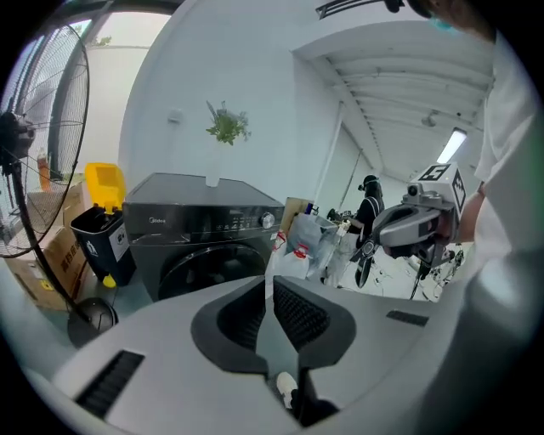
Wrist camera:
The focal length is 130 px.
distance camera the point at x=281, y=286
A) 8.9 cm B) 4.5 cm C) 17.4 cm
A) 8.9 cm
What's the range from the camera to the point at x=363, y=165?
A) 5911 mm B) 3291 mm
B) 3291 mm
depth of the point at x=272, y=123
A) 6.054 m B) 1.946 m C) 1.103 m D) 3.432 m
C) 1.103 m
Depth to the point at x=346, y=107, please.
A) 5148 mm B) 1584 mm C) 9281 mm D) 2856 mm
B) 1584 mm
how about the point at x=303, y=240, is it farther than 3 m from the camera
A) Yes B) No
B) No
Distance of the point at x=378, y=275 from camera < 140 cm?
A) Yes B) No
B) No
